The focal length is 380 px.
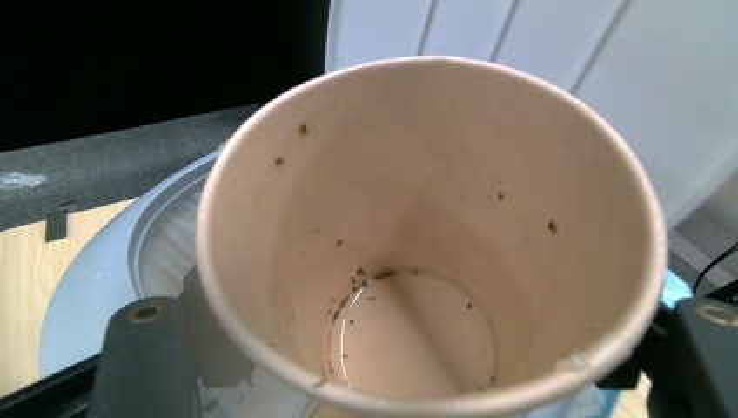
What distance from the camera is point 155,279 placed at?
0.600ft

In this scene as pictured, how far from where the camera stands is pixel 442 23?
0.531 ft

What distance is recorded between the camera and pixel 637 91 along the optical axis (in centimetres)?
12.1

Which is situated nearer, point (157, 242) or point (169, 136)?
point (157, 242)

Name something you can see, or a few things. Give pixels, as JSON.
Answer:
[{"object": "cup", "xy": [427, 235]}]

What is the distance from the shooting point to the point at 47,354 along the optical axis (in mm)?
128

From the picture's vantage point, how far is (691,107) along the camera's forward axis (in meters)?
0.112

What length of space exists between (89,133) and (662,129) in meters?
1.601

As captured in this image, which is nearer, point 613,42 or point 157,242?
point 613,42

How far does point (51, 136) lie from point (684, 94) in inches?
65.08

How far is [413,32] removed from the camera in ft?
0.564

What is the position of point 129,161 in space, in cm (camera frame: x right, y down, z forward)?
(-89.1, -17.7, 140.4)

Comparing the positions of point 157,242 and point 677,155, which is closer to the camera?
point 677,155

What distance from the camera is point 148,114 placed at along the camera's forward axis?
4.236ft

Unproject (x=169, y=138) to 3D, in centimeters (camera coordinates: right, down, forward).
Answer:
(-78.8, -27.8, 149.4)

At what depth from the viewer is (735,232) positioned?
4.488 feet

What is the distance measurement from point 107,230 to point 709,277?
1.685 meters

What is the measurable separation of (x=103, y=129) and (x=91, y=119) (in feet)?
0.188
